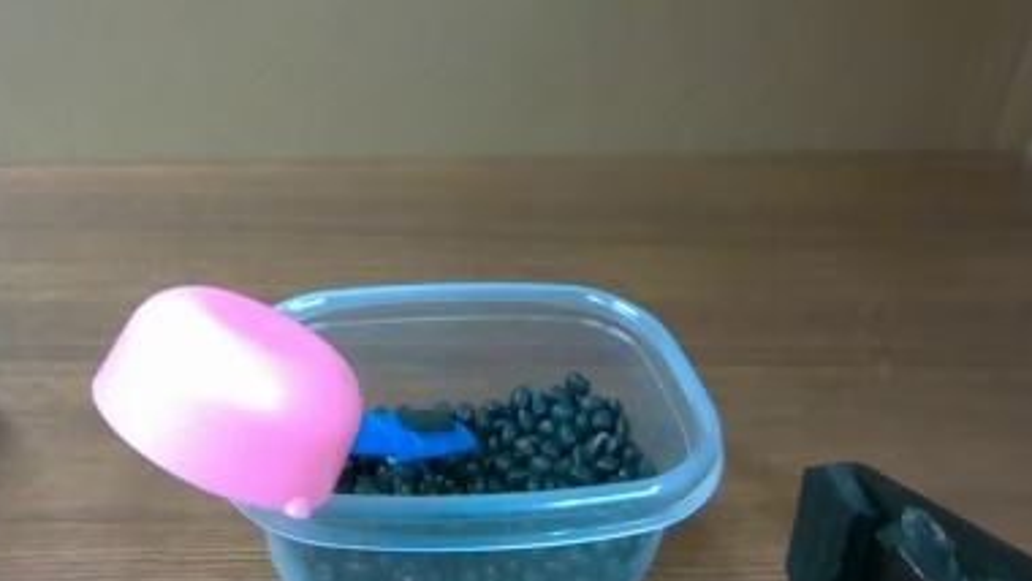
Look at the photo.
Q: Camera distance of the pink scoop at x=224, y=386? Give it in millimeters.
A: 218 mm
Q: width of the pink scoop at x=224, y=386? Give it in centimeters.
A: 6.7 cm
